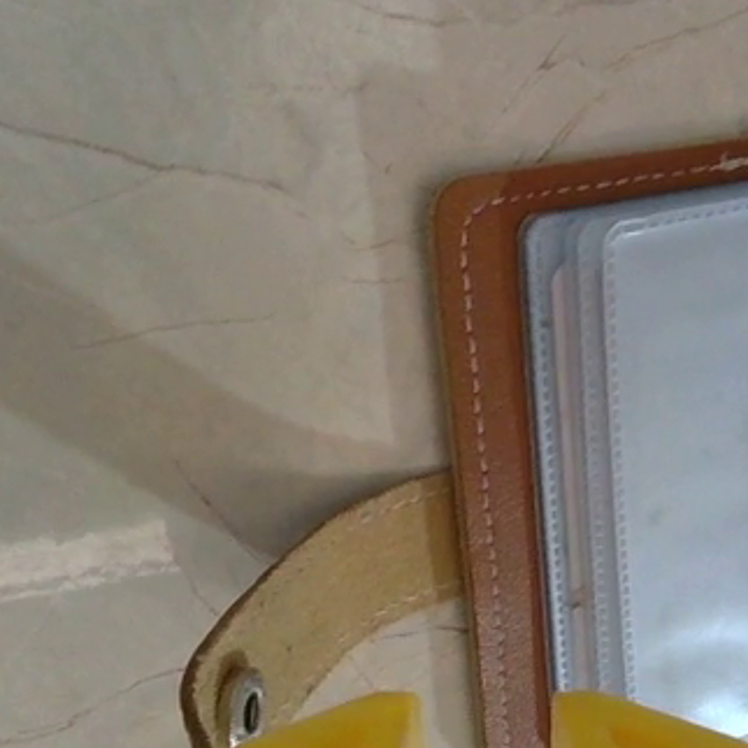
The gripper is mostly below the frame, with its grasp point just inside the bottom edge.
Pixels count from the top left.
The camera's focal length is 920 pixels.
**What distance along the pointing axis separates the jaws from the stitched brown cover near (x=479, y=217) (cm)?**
4.9 centimetres.

